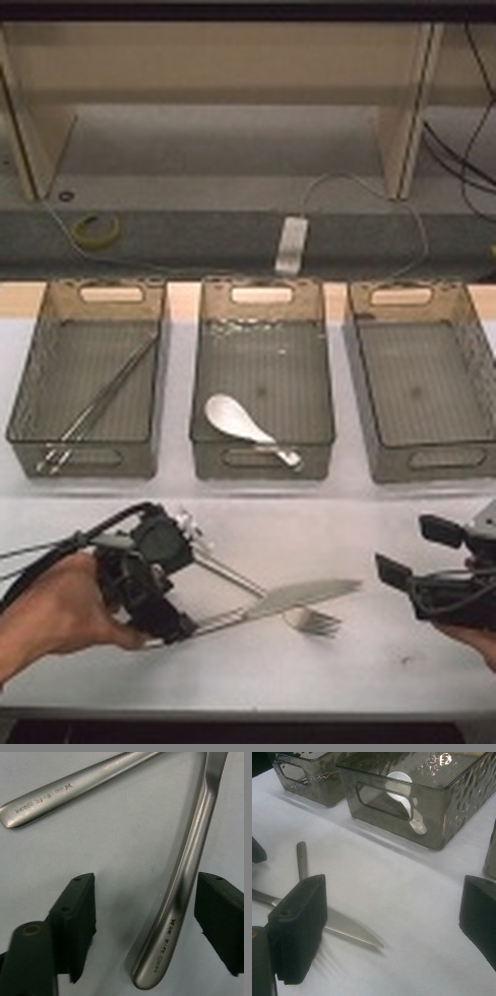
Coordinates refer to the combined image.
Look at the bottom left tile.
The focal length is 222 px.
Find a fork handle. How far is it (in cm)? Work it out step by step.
Location: (66, 790)
Endpoints: (74, 774), (83, 793)
Size in the image = √((83 - 74)² + (793 - 774)²) = 21 px
Physical size ≈ 1.1 cm
Distance from the camera = focal length · physical size / size in the image = 222 · 1.1 / 21 = 11.6 cm
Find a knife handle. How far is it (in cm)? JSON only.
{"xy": [187, 878], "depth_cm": 11.6}
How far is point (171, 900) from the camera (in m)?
0.12
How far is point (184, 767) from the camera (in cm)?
11.7
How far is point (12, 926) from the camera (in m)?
0.11
